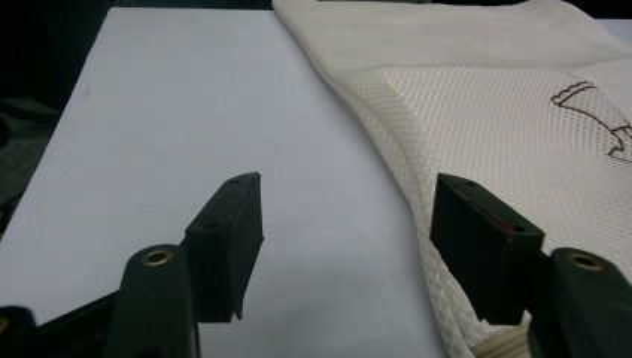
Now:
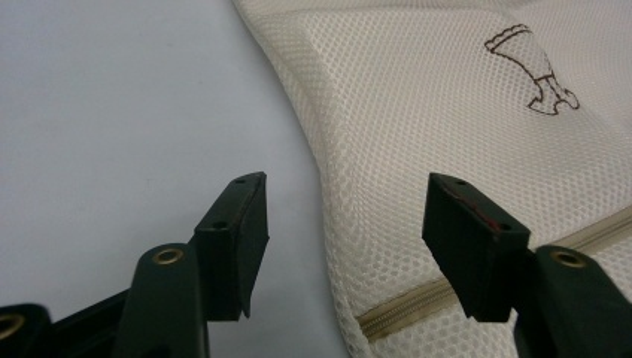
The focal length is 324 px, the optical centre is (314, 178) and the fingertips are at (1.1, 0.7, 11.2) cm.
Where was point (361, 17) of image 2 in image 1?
[435, 72]
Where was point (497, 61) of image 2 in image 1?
[566, 114]
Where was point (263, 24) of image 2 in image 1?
[346, 77]
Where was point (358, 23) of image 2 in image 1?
[433, 76]
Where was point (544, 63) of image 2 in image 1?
[618, 115]
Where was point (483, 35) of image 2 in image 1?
[549, 90]
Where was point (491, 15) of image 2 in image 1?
[554, 74]
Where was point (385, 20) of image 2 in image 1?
[456, 75]
